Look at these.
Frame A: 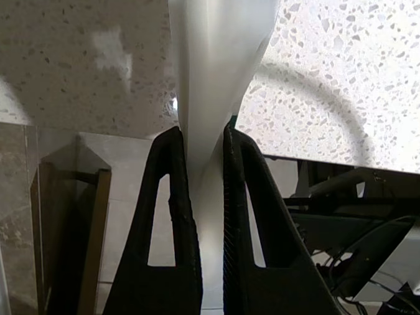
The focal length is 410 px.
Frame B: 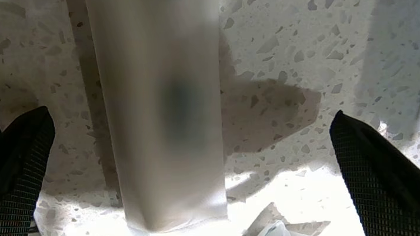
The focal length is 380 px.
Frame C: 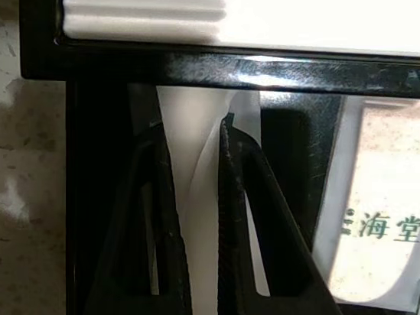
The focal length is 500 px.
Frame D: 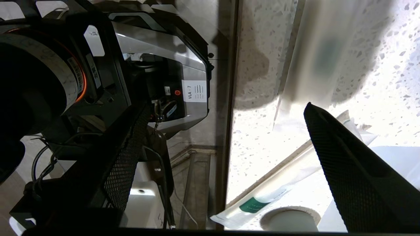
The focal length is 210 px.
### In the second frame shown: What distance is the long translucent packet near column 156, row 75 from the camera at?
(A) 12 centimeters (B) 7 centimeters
A

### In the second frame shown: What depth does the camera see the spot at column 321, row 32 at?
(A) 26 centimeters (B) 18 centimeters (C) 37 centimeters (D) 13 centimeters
D

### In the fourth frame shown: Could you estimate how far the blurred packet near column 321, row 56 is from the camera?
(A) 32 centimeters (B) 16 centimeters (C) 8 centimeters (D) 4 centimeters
B

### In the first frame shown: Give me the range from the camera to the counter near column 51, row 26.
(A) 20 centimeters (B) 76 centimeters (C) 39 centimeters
A

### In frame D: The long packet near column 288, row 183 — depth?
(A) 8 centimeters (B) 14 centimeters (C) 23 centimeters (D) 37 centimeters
C

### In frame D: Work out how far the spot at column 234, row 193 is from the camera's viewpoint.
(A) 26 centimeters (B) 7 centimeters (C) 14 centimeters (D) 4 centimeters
A

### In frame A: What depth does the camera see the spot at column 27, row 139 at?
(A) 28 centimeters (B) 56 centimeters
B

